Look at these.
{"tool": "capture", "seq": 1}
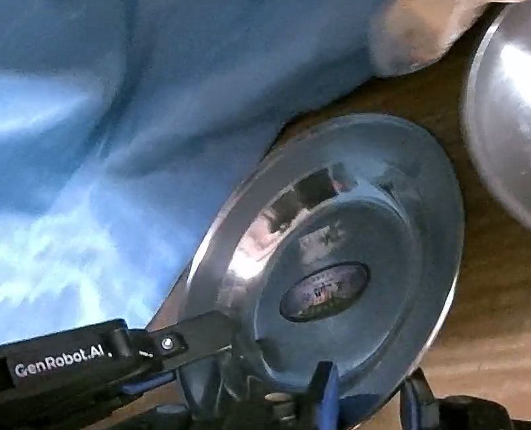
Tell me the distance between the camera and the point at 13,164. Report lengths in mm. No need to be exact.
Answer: roughly 274 mm
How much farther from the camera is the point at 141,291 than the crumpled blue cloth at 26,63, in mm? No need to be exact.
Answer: roughly 67 mm
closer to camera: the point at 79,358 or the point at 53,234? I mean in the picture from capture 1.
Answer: the point at 79,358
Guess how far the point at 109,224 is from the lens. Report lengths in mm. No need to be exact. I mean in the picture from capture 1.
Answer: roughly 319 mm
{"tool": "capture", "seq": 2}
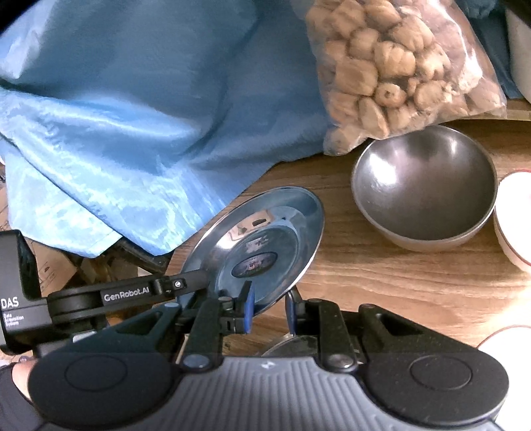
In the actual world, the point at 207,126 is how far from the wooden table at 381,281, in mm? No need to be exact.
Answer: roughly 280 mm
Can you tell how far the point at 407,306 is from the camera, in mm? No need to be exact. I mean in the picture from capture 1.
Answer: roughly 164 mm
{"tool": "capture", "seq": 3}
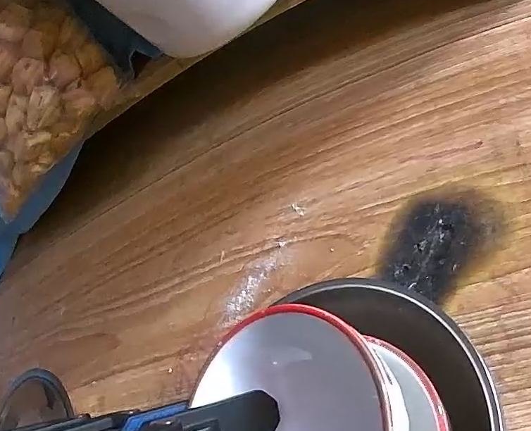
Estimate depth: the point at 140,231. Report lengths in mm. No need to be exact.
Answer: roughly 397 mm
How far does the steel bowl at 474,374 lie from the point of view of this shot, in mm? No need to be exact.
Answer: roughly 141 mm
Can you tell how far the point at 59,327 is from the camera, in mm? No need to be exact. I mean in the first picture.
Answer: roughly 295 mm
